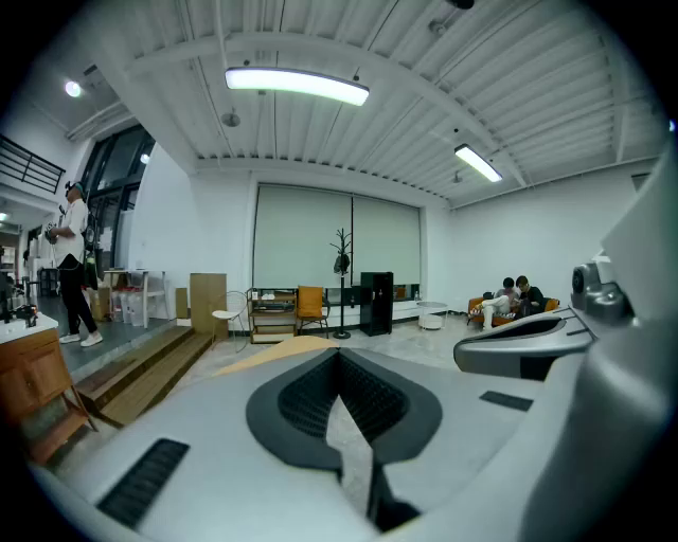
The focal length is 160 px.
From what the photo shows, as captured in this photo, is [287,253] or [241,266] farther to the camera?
[287,253]

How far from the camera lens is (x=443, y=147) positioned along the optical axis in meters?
1.84

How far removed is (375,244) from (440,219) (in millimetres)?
1983

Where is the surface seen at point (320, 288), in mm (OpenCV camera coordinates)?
(-299, 279, 2634)

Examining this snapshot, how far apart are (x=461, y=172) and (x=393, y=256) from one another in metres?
2.20

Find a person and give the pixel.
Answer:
(72, 265)

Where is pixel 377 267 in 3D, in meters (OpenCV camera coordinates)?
(0.801, -0.090, 3.223)

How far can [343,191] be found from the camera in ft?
9.73

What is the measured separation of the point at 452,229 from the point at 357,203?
109.40 inches

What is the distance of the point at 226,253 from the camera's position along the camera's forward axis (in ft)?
7.24

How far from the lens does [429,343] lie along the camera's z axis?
2.16m

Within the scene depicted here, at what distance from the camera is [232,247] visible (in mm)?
2238

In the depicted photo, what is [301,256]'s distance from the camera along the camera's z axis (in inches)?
108.50

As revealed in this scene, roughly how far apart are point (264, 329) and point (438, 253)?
13.182 feet

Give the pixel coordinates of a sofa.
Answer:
[551, 304]

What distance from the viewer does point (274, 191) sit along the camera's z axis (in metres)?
2.60

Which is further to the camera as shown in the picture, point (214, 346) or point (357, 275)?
point (357, 275)

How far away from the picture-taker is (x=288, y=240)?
8.821 ft

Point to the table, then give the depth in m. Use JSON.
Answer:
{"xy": [265, 355], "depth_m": 1.050}

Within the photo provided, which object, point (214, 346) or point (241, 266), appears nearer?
point (214, 346)
